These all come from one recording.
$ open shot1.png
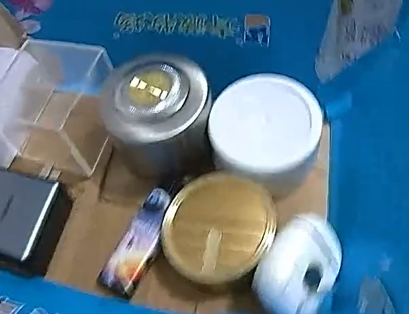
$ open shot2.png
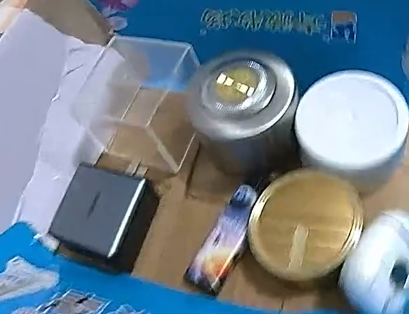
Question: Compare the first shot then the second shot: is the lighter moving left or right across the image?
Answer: right

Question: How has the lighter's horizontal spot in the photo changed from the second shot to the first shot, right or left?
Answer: left

